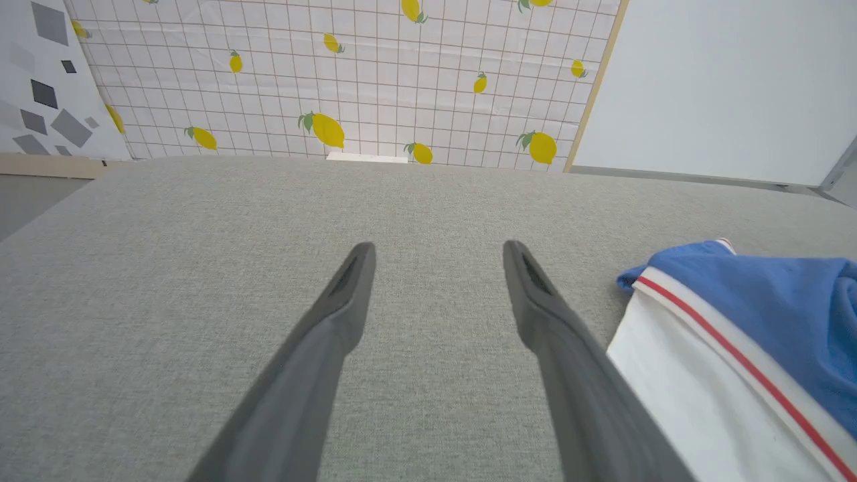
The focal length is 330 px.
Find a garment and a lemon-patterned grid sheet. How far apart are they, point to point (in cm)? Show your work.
Garment: pixel (750, 313), depth: about 18.1 cm
Lemon-patterned grid sheet: pixel (335, 72), depth: about 79.5 cm
Difference in the image plane: about 59.2 cm
Depth difference = 79.5 - 18.1 = 61.4 cm
Straight-line distance = sqrt(difference in the image plane^2 + depth difference^2) = sqrt(59.2^2 + 61.4^2) = 85.3 cm
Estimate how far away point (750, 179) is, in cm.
117.7
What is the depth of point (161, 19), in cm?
71.5
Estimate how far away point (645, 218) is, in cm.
33.1
